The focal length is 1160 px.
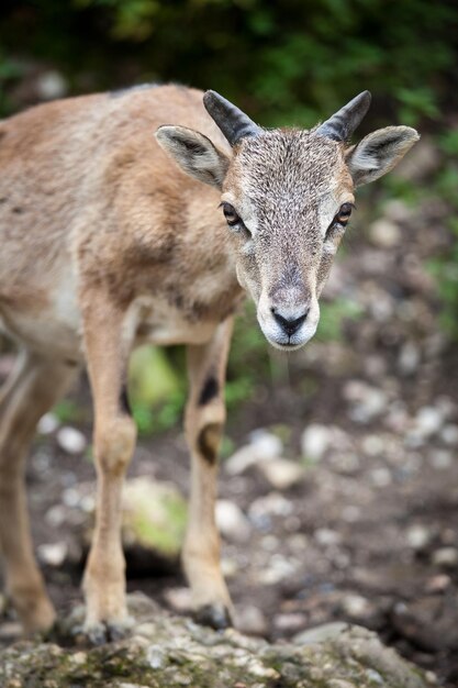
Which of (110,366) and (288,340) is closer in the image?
(288,340)

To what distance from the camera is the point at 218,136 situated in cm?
802

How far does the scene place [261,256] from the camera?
6.89 m

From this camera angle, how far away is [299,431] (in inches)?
475

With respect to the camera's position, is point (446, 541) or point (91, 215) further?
point (446, 541)

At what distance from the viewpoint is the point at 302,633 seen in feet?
28.3

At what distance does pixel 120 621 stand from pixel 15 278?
277 cm

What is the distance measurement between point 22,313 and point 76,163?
126 cm

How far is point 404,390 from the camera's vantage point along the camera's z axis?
12.6m

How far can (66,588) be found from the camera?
32.8 feet

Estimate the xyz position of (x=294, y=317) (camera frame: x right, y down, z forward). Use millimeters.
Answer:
(370, -151, 6500)

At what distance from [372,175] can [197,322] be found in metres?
1.58

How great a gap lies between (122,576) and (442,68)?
30.7 ft

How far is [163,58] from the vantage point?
13.6 metres

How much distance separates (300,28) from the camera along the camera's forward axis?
1387 cm

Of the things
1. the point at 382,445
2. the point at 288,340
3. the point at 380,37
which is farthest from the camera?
the point at 380,37

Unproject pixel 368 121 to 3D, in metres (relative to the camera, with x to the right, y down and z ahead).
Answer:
(1.74, -2.77, 14.43)

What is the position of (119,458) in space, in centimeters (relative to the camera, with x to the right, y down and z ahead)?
(-75, 78, 789)

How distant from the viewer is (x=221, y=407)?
28.1 ft

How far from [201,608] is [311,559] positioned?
209 centimetres

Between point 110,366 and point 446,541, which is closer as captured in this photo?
point 110,366

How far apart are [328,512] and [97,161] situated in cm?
424

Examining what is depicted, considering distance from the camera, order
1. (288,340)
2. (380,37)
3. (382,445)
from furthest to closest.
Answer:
(380,37) > (382,445) > (288,340)
